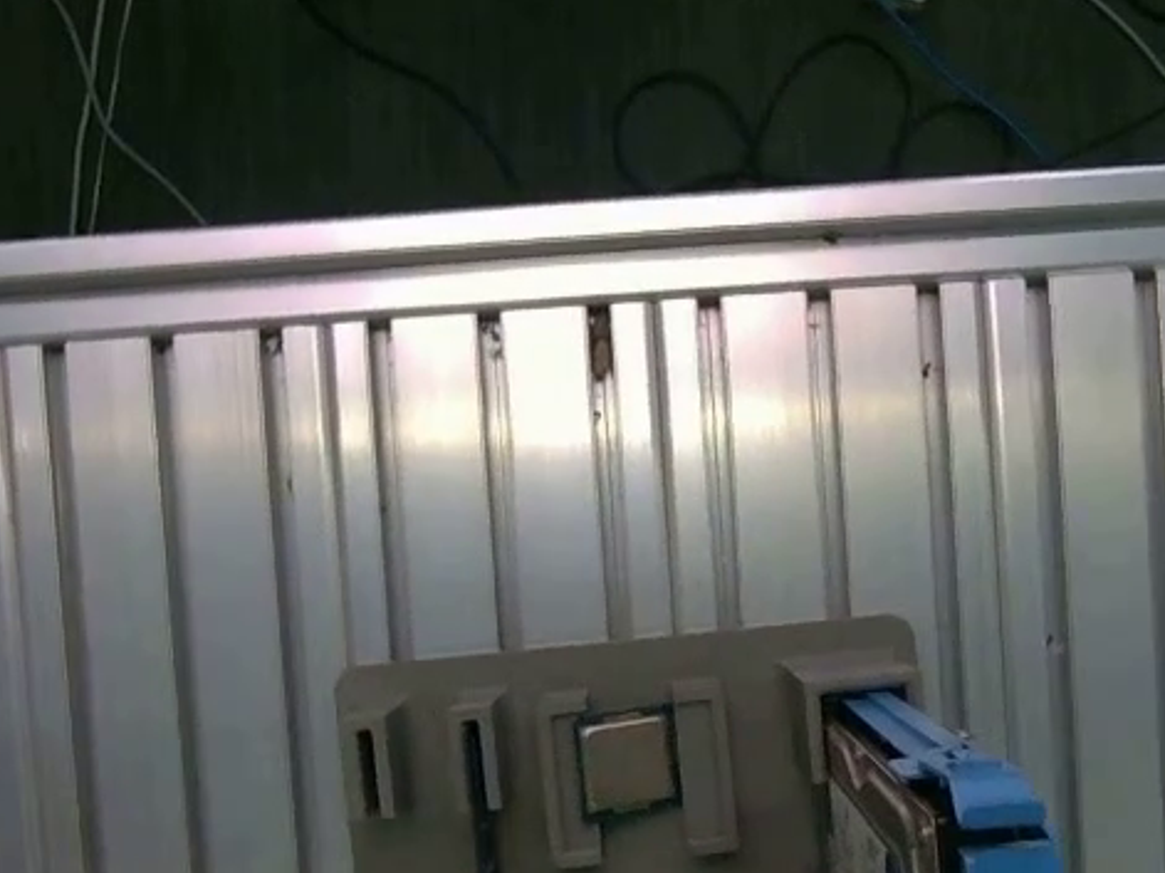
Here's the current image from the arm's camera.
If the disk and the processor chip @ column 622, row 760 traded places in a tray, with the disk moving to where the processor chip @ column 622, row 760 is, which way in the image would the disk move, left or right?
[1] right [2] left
2
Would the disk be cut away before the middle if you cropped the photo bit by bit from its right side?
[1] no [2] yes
2
